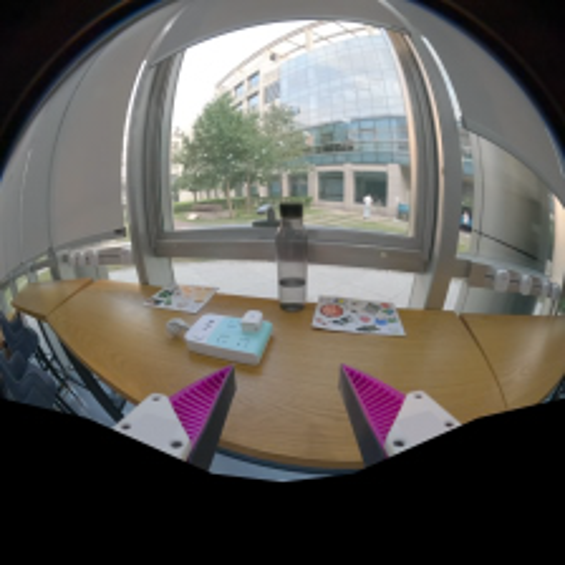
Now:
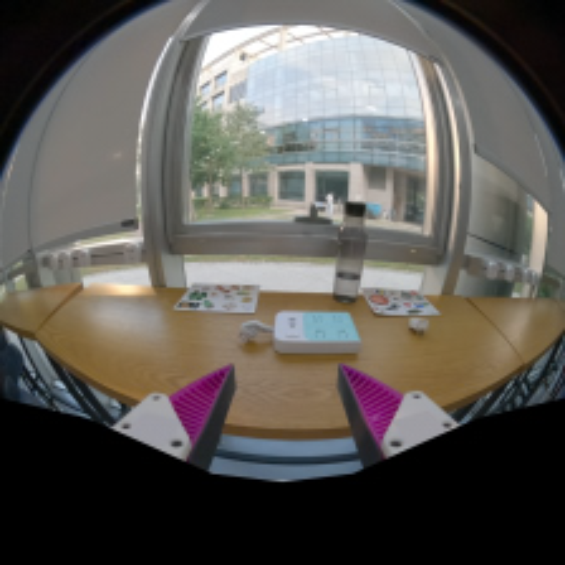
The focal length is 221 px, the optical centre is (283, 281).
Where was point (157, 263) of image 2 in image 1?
[141, 264]
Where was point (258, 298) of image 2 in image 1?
[209, 300]
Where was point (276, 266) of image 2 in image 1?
[253, 269]
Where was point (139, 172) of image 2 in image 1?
[124, 186]
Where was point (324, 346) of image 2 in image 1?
[222, 351]
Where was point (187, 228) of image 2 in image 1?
[167, 234]
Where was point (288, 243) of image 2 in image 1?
[247, 247]
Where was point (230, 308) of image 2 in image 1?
[182, 307]
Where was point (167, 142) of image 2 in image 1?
[146, 160]
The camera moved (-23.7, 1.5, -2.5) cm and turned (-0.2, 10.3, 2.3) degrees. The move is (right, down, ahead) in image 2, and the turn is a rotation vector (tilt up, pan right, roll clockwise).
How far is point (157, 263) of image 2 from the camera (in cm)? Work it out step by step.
In image 1: (141, 264)
Lens distortion: too large to triangulate
Depth ≈ 59.1 cm
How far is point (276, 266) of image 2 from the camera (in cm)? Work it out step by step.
In image 1: (253, 269)
Lens distortion: small
Without the rotation = (253, 269) rotated by (0.2, -10.3, -2.3) degrees = (211, 270)
Parallax in x = 211 − 276 = -65 px
Pixels from centre = 211 − 283 = -72 px
Depth = (focal length × move right − pixels from centre × move ahead) ÷ parallax = (221 × (-23.7) − (-72) × (-2.5)) ÷ (-65) = (-5237.7 − 180) ÷ (-65) = -5417.7 ÷ (-65) = 83.3 cm
